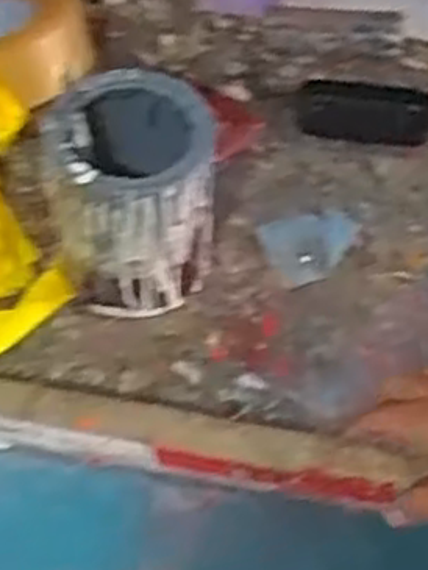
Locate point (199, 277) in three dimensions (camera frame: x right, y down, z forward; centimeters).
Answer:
(-1.1, -0.5, 77.6)

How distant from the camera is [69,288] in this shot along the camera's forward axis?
76.1 cm

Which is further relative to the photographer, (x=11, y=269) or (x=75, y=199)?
(x=11, y=269)

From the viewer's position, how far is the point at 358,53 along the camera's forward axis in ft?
2.90

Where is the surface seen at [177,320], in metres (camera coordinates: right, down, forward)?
(-0.026, 0.026, 0.760)

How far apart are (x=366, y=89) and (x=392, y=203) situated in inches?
4.19

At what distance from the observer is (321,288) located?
2.548 ft

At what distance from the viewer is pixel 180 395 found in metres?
0.72

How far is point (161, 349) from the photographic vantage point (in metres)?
0.74

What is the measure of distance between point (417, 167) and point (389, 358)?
0.18m

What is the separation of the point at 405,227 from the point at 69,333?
0.870 feet

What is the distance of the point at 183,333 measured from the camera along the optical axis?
2.479 feet

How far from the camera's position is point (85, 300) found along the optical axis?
0.75 meters

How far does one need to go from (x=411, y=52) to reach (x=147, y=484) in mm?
443

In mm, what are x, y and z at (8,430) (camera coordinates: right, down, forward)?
(-132, 93, 673)

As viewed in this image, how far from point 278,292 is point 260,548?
19.7 centimetres

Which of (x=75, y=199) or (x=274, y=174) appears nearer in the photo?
(x=75, y=199)

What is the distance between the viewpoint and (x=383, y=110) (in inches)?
34.15

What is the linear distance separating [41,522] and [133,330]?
0.524 feet

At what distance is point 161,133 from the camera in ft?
2.43
